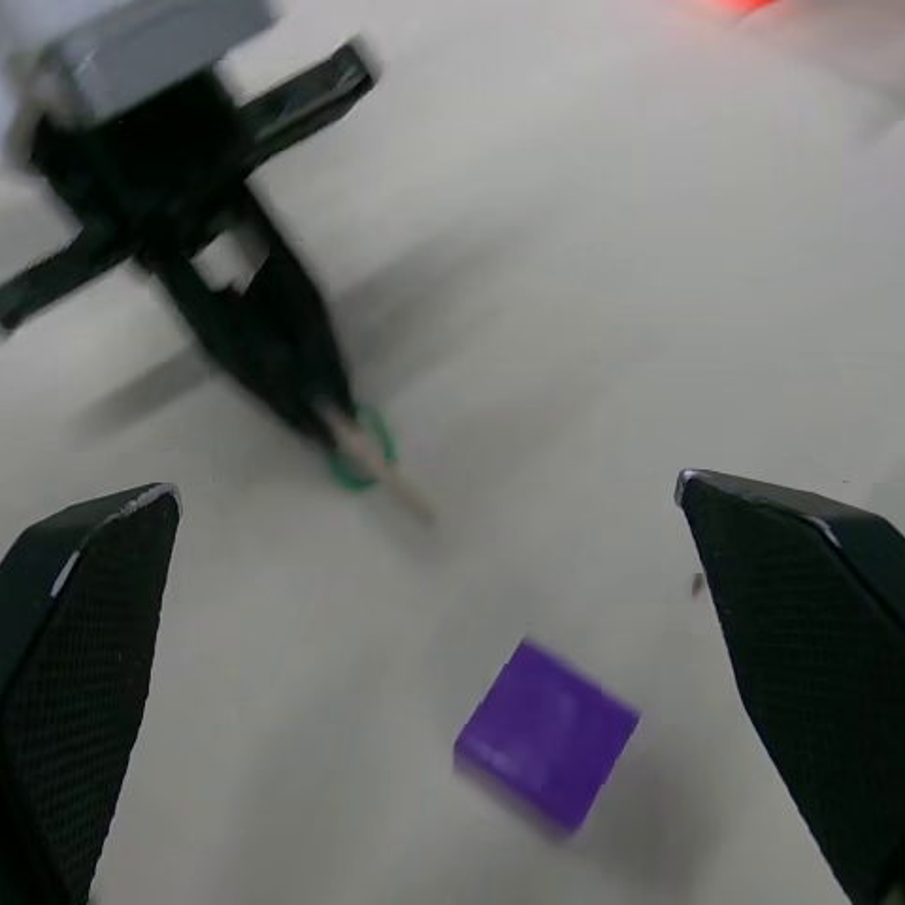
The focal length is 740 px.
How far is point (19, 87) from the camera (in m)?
0.154
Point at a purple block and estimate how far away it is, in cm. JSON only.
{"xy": [545, 736], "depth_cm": 15.1}
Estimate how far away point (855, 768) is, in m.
0.066
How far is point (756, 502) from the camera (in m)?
0.088
